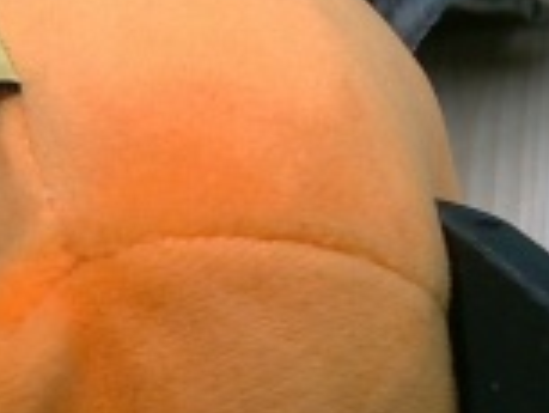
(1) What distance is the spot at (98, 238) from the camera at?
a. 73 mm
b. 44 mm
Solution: a.
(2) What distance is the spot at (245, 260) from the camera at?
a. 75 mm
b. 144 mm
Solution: a.
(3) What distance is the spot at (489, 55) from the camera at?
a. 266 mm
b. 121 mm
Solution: a.
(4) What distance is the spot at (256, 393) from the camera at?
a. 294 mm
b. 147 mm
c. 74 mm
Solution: c.
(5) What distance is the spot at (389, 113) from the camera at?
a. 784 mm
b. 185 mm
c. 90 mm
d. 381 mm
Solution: c.
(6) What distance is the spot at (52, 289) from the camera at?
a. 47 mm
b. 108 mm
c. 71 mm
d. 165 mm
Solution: c.
